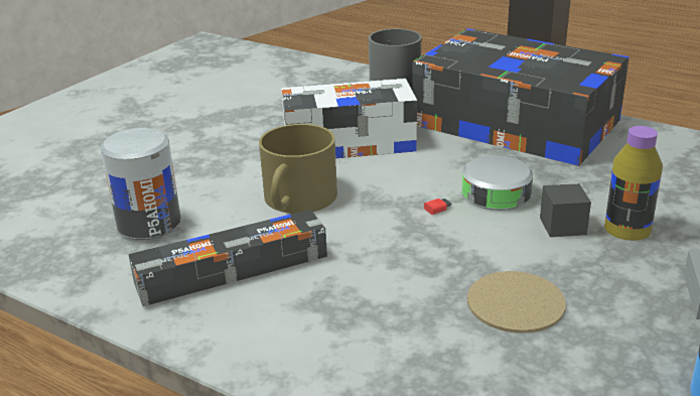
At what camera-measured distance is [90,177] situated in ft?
3.545

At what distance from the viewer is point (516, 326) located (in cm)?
77.8

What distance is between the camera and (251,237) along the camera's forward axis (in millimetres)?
869

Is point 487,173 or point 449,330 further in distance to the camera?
point 487,173

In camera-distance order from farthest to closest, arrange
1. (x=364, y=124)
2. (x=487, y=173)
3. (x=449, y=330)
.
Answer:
(x=364, y=124) > (x=487, y=173) > (x=449, y=330)

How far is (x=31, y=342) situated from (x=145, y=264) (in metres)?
1.580

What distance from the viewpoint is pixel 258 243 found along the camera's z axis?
85.8 cm

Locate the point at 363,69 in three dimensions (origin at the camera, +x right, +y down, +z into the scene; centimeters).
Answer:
(2.3, -22.0, 139.5)

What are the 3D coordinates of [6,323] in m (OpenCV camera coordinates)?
(-0.954, 0.350, 2.308)

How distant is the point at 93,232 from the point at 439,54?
530mm

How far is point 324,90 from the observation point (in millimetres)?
1115

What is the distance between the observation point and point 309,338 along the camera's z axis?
0.782 metres

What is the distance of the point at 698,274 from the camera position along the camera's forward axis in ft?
2.617

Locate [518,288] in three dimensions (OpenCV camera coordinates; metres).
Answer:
(0.172, 0.093, 0.831)

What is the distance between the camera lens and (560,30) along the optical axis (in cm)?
261.6

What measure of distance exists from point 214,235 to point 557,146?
0.474 m

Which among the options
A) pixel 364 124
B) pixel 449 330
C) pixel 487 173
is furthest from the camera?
pixel 364 124

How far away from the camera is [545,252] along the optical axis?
2.932 ft

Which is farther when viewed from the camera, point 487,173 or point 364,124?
point 364,124

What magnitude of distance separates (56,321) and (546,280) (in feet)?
1.635

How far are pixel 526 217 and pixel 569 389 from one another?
29.0 centimetres

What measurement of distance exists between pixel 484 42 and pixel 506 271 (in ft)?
1.514
